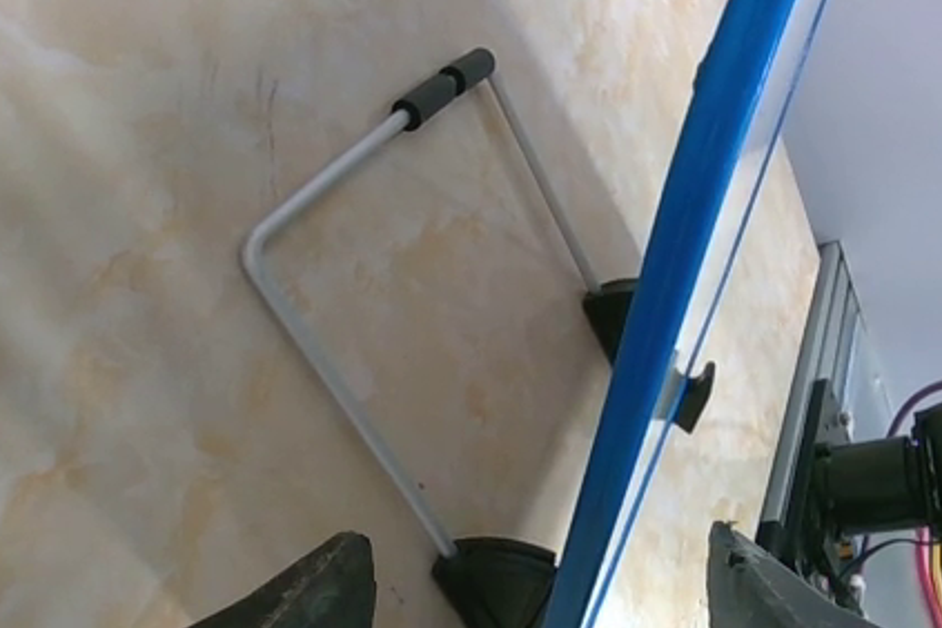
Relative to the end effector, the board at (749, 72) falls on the right.
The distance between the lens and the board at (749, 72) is 0.080m.
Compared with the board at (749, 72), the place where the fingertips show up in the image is lower.
